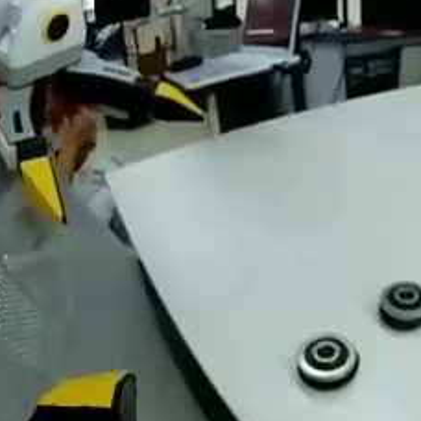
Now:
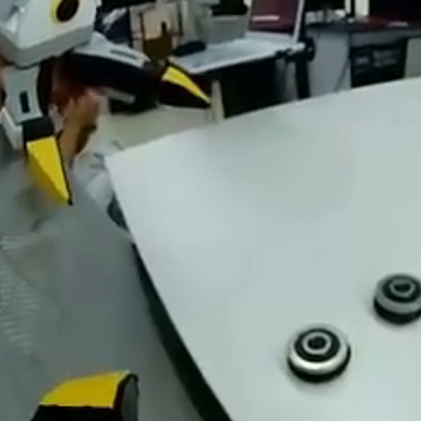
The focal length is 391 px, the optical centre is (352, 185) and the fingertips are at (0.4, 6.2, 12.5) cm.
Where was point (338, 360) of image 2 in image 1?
[347, 368]
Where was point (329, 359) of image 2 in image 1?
[338, 367]
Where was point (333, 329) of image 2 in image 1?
[341, 338]
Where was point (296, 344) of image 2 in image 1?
[305, 353]
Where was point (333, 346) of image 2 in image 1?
[341, 354]
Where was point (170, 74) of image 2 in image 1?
[163, 89]
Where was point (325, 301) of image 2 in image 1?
[329, 311]
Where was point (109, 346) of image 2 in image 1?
[116, 357]
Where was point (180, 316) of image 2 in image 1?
[187, 329]
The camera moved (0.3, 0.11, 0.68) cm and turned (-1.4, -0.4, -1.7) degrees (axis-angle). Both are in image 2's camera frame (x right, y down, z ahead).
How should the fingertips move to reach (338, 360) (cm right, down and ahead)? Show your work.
Match in image 1: (347, 368)
Lens distortion: too large to triangulate
Estimated depth ≈ 23.8 cm
Right of the camera ≈ -0.9 cm
Down from the camera ≈ 11.5 cm
Offset = (right, down, depth) - fingertips = (-0.9, 11.5, 23.8) - (0.4, 6.2, 12.5) = (-1.3, 5.3, 11.3) cm
Is that point where the fingertips would close? no
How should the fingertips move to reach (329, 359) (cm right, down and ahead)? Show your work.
Match in image 1: (338, 367)
Lens distortion: too large to triangulate
Estimated depth ≈ 23.8 cm
Right of the camera ≈ -1.5 cm
Down from the camera ≈ 11.4 cm
Offset = (right, down, depth) - fingertips = (-1.5, 11.4, 23.8) - (0.4, 6.2, 12.5) = (-1.9, 5.2, 11.3) cm
Is that point where the fingertips would close? no
